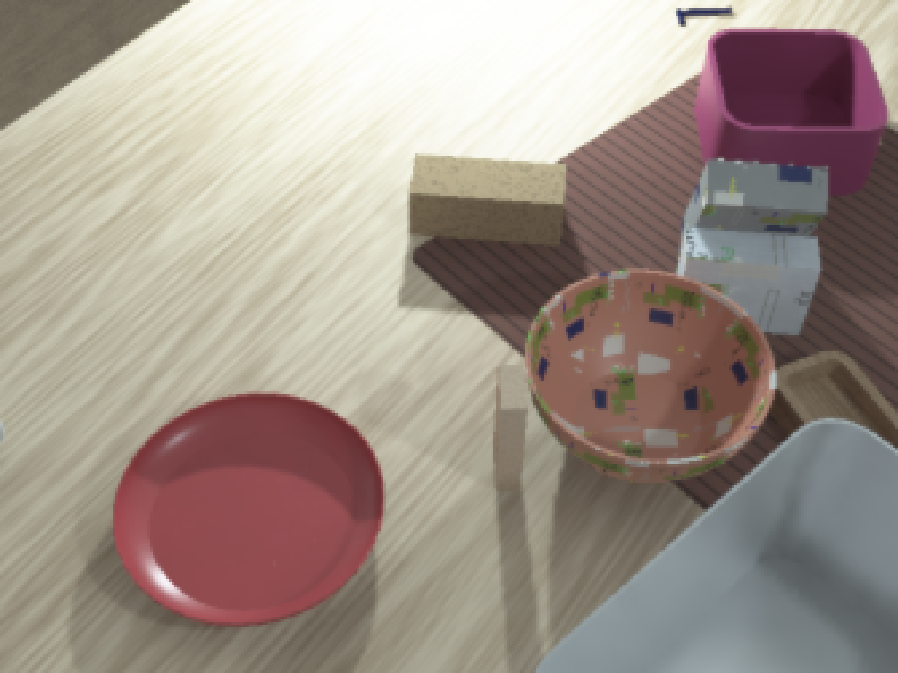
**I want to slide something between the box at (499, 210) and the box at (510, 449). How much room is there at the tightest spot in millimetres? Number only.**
213

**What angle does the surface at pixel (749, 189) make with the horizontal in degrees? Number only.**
27

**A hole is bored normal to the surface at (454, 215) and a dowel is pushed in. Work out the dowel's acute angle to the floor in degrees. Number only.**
0

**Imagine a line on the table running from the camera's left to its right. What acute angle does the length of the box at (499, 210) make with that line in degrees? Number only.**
6

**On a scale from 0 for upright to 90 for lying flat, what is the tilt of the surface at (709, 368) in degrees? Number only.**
38

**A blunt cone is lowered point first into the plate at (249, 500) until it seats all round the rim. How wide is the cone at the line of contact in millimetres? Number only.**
187

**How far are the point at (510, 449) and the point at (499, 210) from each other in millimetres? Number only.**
254

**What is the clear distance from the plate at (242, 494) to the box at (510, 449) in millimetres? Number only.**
80

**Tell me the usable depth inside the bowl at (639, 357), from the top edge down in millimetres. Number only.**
72

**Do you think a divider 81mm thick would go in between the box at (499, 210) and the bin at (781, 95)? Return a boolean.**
true

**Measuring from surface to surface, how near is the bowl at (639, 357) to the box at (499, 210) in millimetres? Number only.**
109

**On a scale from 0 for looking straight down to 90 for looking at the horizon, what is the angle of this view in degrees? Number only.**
40

